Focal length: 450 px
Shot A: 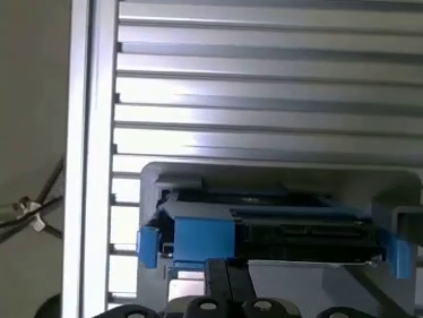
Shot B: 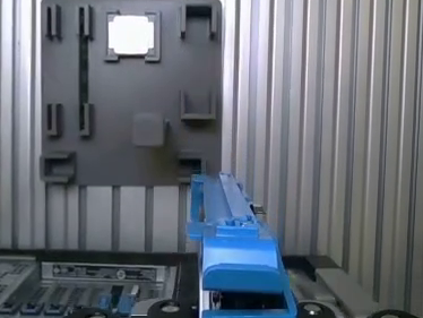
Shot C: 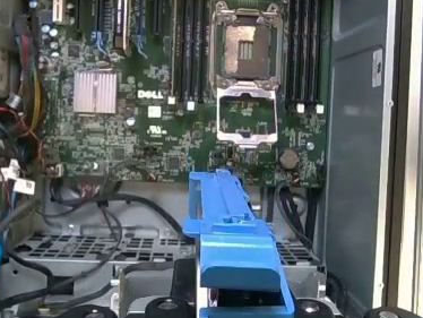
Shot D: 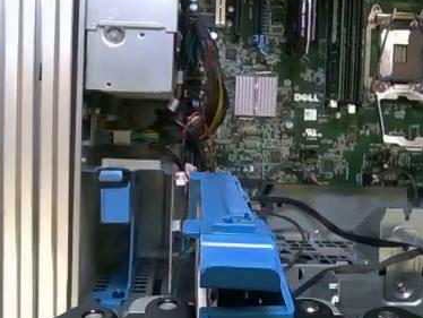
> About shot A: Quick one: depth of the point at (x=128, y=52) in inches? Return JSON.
{"estimate_in": 13.7}
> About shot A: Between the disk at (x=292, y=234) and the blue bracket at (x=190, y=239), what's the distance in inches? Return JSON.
{"estimate_in": 1.8}
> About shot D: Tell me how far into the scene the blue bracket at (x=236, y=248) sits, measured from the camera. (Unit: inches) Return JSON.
{"estimate_in": 4.8}
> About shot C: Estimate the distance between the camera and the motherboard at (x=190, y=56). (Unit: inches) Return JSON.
{"estimate_in": 18.7}
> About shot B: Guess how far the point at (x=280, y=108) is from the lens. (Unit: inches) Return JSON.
{"estimate_in": 20.9}
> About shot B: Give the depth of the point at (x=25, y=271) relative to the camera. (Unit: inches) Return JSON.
{"estimate_in": 18.5}
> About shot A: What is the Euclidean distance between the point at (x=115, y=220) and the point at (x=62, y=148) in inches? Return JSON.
{"estimate_in": 33.7}
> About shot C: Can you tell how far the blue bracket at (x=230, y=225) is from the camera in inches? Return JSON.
{"estimate_in": 5.5}
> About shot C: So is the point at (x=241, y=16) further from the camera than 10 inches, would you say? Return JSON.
{"estimate": true}
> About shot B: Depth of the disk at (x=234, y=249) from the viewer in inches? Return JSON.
{"estimate_in": 4.9}
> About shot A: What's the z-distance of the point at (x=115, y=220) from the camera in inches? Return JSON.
{"estimate_in": 13.9}
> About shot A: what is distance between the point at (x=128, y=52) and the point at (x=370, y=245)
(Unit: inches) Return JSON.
{"estimate_in": 9.2}
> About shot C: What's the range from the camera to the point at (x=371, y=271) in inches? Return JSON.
{"estimate_in": 14.3}
